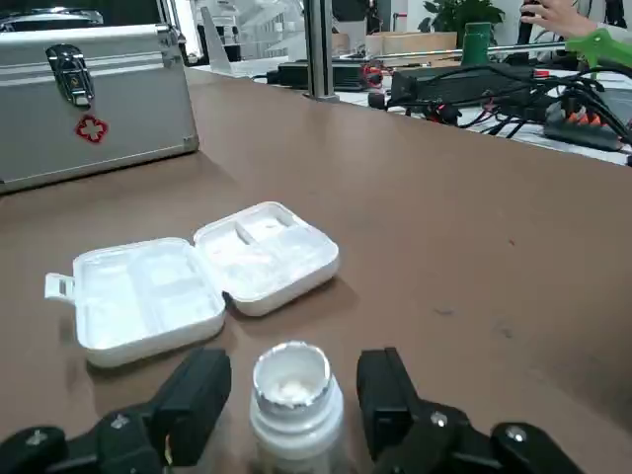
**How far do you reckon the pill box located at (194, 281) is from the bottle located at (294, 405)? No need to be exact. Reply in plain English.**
It comes to 145mm.

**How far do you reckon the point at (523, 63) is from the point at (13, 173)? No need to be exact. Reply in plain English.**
It comes to 1192mm.

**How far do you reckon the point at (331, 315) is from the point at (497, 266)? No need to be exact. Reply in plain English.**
It comes to 124mm.

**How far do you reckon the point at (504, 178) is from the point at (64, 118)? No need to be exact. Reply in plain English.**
It comes to 485mm.

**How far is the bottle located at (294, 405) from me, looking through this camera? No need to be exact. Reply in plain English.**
Its depth is about 120mm.

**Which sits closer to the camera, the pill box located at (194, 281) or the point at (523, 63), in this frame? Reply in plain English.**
The pill box located at (194, 281) is nearer.

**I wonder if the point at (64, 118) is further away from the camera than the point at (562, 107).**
No

